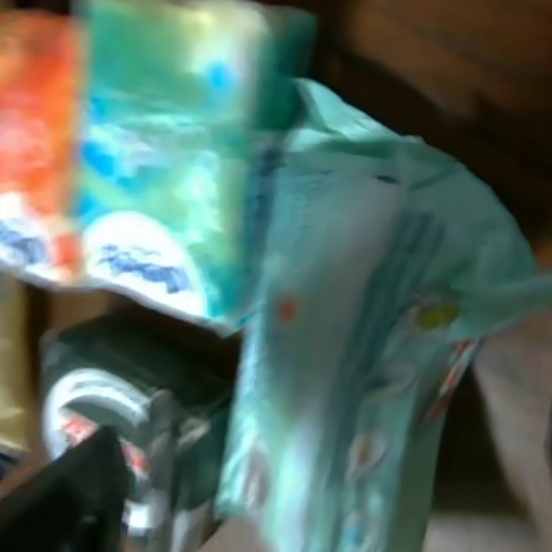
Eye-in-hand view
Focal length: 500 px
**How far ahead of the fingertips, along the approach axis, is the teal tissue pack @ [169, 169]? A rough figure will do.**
Around 4 cm

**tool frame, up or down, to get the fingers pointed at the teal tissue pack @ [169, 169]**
Up

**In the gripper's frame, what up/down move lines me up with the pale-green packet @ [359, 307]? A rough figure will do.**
Up by 3 cm

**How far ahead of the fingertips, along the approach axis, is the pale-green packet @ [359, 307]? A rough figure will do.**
Around 1 cm

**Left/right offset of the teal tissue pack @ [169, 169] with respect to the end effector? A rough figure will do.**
Left by 3 cm

